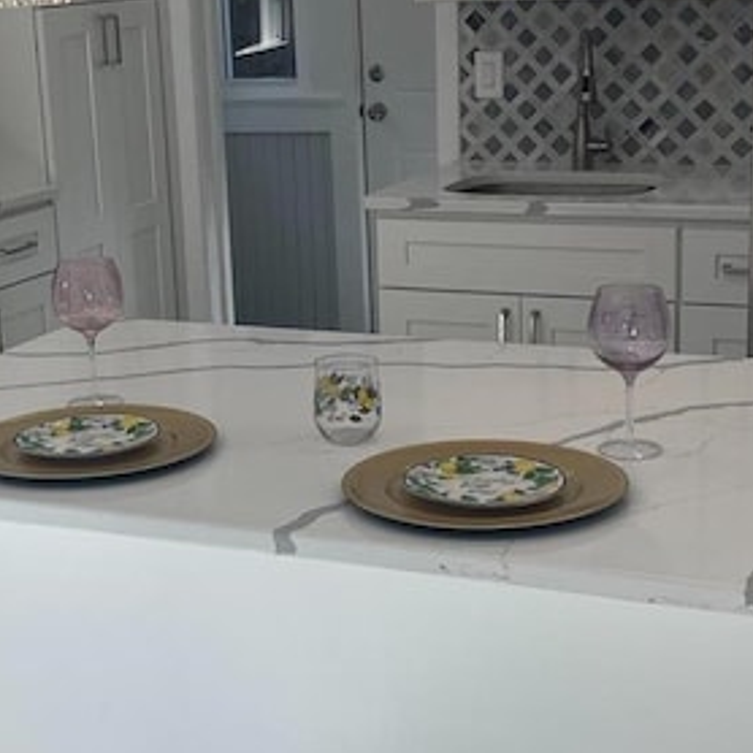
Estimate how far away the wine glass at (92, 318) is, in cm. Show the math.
Edge pixels: (88, 254), (88, 403)
Actual size ≈ 20.9 cm
Size in pixels = 403 - 254 = 149 px
Focal length ≈ 1710 px
Depth = focal length × actual size / size in pixels = 1710 × 20.9 / 149 = 239.9 cm
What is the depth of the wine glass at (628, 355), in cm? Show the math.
Edge pixels: (628, 283), (628, 461)
Actual size ≈ 21.6 cm
Size in pixels = 461 - 283 = 178 px
Depth = focal length × actual size / size in pixels = 1710 × 21.6 / 178 = 207.5 cm
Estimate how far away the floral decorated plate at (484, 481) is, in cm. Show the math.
Edge pixels: (403, 477), (564, 486)
Actual size ≈ 18.9 cm
Size in pixels = √((564 - 403)² + (486 - 477)²) = 161 px
Depth = focal length × actual size / size in pixels = 1710 × 18.9 / 161 = 200.7 cm
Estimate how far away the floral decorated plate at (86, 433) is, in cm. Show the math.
Edge pixels: (13, 440), (159, 429)
Actual size ≈ 19.4 cm
Size in pixels = √((159 - 13)² + (440 - 429)²) = 146 px
Depth = focal length × actual size / size in pixels = 1710 × 19.4 / 146 = 227.2 cm
